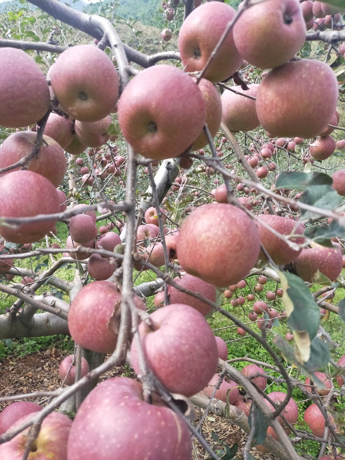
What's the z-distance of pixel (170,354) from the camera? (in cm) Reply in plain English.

33.6 centimeters, roughly.

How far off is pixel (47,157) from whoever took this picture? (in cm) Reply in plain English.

Roughly 48.3 centimeters.

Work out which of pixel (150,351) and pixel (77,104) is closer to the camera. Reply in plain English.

The closer one is pixel (150,351).

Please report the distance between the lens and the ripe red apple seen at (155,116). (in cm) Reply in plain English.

About 39.5 centimeters.

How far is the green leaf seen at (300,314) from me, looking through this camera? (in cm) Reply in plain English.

Depth: 37.6 centimeters.

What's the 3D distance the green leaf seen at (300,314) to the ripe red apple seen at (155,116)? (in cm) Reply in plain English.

That's roughly 22.5 centimeters.

